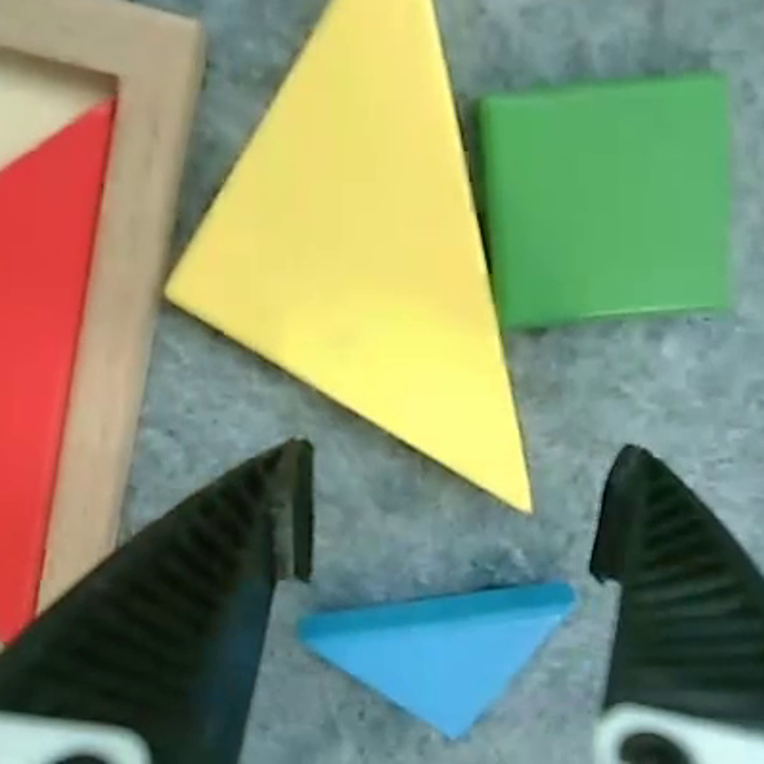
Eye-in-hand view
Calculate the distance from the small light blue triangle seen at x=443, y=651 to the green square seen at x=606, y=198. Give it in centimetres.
8.1cm or so.
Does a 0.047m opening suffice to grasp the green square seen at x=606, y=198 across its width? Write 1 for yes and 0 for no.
1
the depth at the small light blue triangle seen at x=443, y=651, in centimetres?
It's about 14.7cm away.
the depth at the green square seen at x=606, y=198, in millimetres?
It's 127mm away.
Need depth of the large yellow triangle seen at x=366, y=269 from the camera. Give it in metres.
About 0.130m from the camera.
